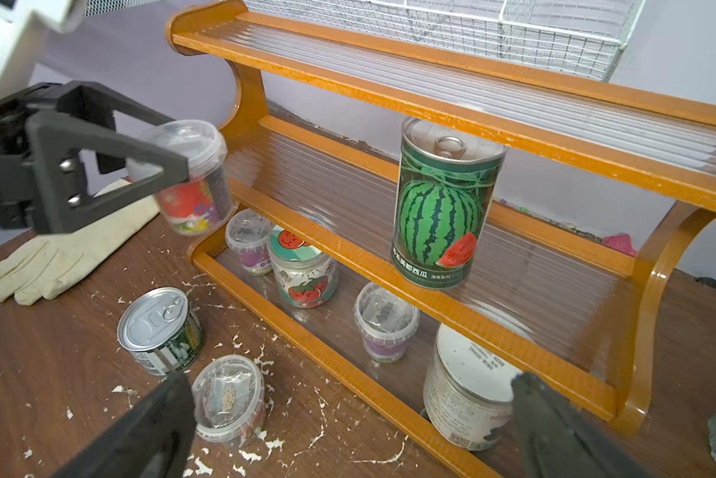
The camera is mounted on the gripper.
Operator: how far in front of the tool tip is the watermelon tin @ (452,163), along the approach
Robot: 0.141 m
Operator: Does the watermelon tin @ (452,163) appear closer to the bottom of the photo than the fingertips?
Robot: no
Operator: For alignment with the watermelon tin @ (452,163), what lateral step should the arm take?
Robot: 0.064 m to the right
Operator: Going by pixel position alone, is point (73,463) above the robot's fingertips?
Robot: no
